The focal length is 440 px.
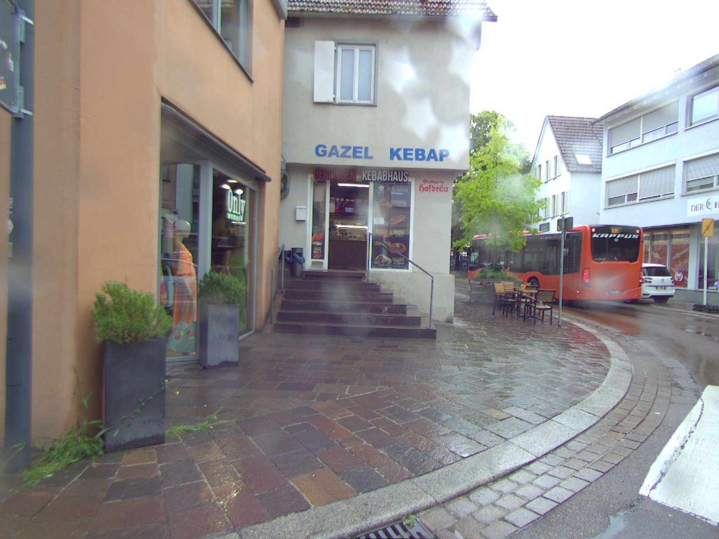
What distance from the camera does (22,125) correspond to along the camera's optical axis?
3.36 metres

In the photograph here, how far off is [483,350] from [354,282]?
10.5 feet

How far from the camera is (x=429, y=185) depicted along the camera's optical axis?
406 inches

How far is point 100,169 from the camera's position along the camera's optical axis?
371 cm

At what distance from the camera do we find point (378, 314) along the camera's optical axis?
333 inches

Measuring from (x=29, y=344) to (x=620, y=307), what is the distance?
16577mm

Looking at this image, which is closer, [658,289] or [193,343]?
[193,343]

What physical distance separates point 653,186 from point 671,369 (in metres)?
16.9

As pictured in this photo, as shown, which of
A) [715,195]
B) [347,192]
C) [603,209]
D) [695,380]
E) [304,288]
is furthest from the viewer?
[603,209]

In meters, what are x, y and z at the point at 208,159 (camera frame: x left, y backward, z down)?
(2.02, -6.13, -1.43)

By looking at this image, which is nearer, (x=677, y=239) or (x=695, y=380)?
(x=695, y=380)

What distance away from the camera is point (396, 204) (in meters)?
10.4

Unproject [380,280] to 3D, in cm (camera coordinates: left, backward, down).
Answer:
(-50, -1038, 25)

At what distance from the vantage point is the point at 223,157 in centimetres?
656

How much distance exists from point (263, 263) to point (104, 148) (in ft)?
15.9

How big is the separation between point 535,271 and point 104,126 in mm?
17482

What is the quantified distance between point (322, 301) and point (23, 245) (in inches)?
225

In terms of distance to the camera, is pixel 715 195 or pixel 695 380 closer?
pixel 695 380

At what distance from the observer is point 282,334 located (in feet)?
27.2

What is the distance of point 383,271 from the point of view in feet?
34.0

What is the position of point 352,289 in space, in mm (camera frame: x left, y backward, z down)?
(147, -9311, 410)

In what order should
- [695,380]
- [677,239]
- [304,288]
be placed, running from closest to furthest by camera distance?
1. [304,288]
2. [695,380]
3. [677,239]

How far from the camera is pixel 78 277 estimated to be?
349cm
